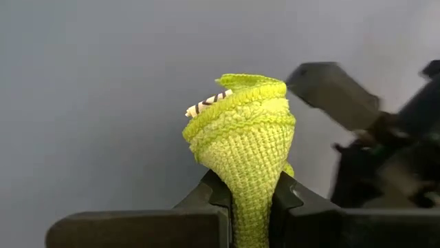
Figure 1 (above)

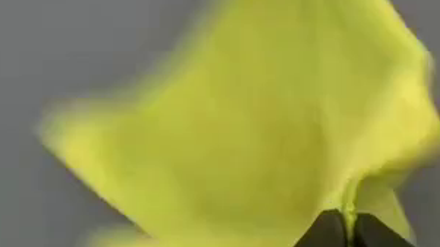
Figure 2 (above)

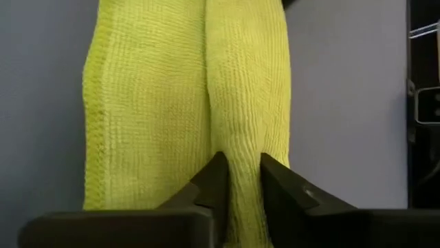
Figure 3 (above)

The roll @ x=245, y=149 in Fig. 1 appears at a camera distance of 7.4 centimeters.
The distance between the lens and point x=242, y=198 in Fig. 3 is 8.9 centimeters.
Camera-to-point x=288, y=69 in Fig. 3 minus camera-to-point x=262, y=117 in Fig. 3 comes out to 2.3 centimeters.
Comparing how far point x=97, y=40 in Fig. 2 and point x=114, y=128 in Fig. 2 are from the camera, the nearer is point x=114, y=128 in Fig. 2.
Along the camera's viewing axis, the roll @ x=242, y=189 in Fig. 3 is 9.0 centimeters out.
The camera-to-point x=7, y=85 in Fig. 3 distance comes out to 8.1 centimeters.
